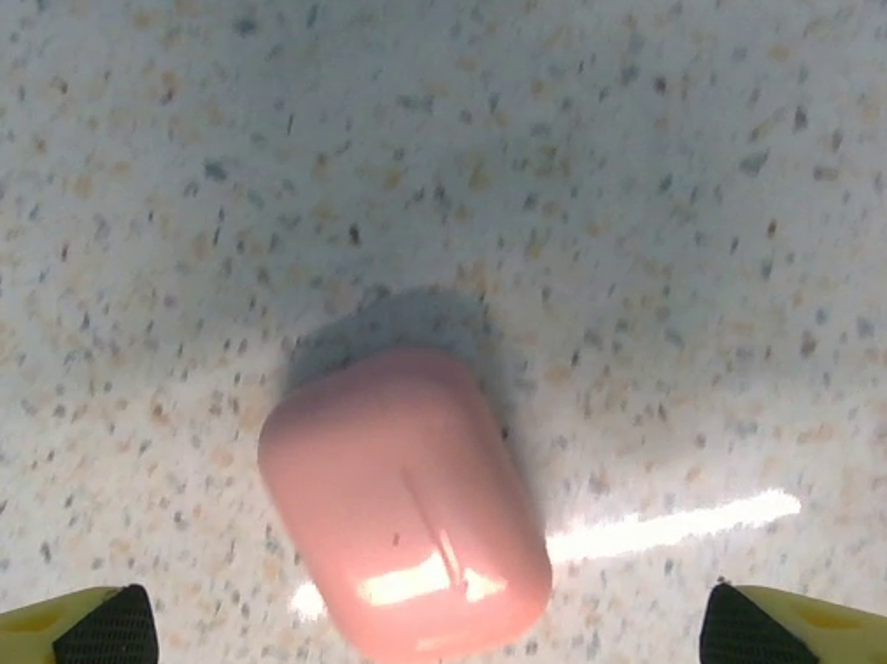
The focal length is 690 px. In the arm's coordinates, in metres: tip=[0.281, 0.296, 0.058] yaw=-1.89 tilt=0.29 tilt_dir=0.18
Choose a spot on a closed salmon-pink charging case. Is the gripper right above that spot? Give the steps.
Closed salmon-pink charging case: pixel (405, 501)
Going straight down, the gripper lands at: (448, 531)
Error right in the picture ≈ -0.007 m
Error up in the picture ≈ 0.005 m
Picture right, in the arm's axes = (cos(yaw), sin(yaw)) = (cos(-1.89), sin(-1.89)) = (-0.314, -0.949)
Picture up, in the arm's axes = (-sin(yaw), cos(yaw)) = (0.949, -0.314)
Move = error right × picture right + error up × picture up = -0.007 × (-0.314, -0.949) + 0.005 × (0.949, -0.314) = (0.007, 0.005) m
Goal = tip + move = (0.281, 0.296) + (0.007, 0.005) = (0.288, 0.301) m
Distance to move = √(0.007² + 0.005²) = 0.009 m
Lined up (within 0.02 m)? 0.009 < 0.02, so yes
